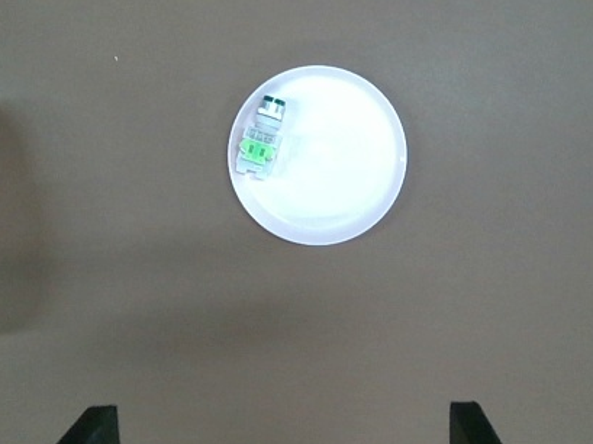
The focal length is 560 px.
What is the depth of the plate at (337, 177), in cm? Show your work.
Real size ≈ 18.5 cm
Edges: (317, 66), (317, 244)
Size in pixels = 244 - 66 = 178 px
Depth = focal length · real size / size in pixels = 560 · 18.5 / 178 = 58.2 cm
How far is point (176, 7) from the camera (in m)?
0.582
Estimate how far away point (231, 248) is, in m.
0.607
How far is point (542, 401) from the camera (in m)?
0.615
